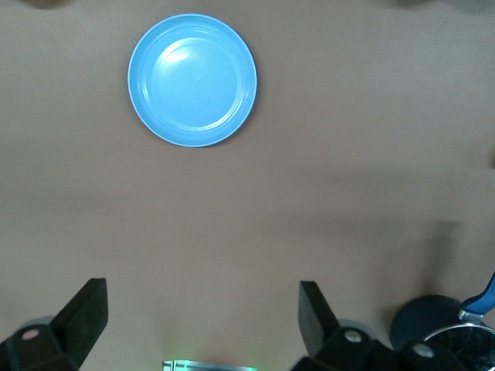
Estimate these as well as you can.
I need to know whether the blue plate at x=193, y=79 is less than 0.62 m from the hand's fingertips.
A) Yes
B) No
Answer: A
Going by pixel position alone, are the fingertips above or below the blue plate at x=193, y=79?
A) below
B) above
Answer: A
